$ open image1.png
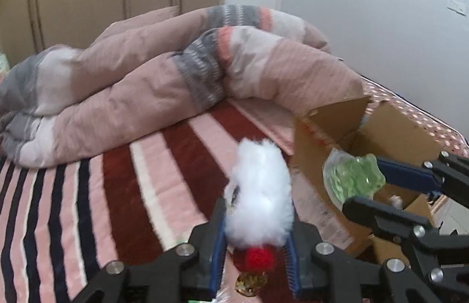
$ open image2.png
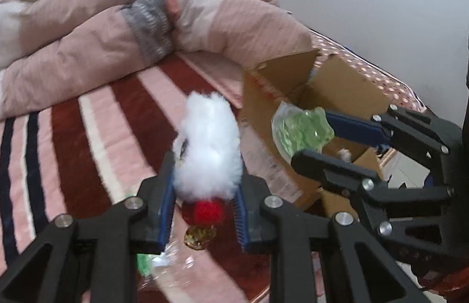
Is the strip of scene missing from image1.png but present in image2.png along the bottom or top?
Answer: Bottom.
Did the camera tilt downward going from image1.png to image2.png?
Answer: Yes.
